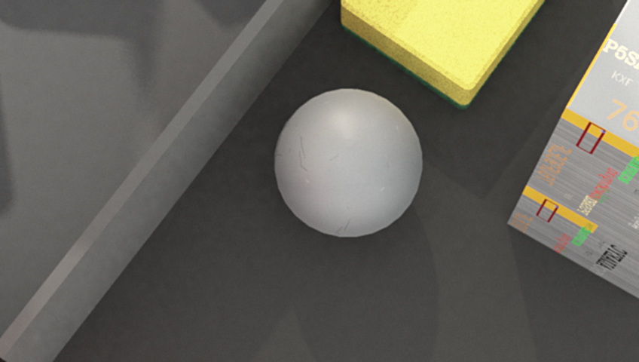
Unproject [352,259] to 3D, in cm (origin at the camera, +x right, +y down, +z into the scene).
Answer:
(1.5, 3.7, 69.7)

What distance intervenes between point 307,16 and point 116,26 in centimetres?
9.5

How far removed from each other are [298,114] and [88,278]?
117 millimetres

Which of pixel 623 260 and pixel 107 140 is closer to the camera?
pixel 623 260

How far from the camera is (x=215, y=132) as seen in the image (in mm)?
689

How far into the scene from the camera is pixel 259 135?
0.713m

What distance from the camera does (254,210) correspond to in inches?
27.71

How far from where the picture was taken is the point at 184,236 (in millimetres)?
701

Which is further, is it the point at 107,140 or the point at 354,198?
the point at 107,140

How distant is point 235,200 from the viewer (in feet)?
2.313

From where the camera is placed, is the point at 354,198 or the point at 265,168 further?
the point at 265,168

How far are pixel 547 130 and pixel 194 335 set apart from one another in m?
0.193

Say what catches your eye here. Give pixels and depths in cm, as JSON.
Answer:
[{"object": "ball", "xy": [348, 163], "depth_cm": 64.1}]

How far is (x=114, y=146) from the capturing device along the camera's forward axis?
0.709 m

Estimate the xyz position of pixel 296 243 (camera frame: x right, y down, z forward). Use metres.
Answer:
(-0.011, 0.029, 0.700)

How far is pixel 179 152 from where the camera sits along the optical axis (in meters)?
0.656

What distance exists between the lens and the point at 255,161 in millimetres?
710

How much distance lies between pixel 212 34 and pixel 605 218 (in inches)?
8.65
